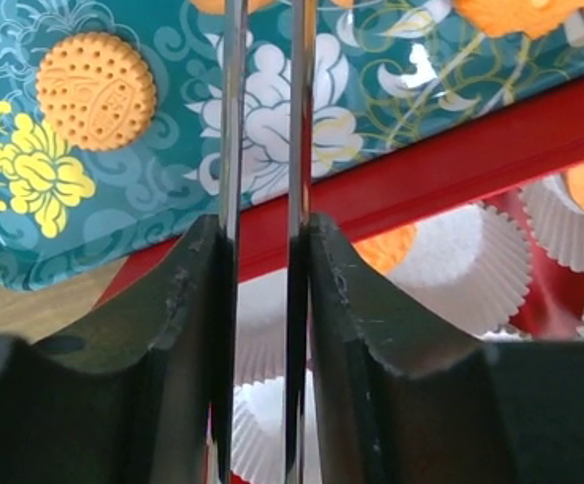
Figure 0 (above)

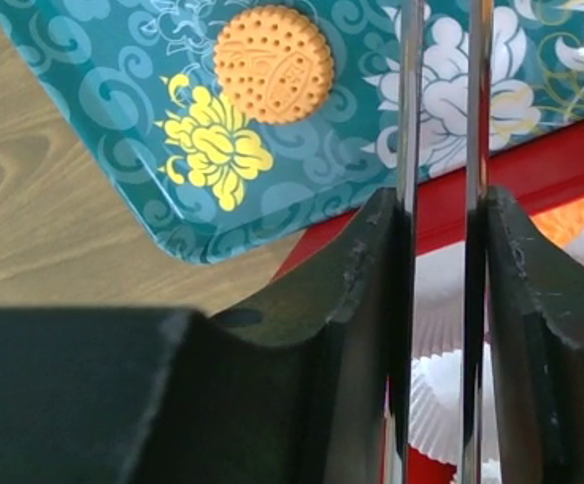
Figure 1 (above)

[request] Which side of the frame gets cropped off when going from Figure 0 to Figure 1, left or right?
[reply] right
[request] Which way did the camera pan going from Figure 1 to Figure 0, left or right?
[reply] right
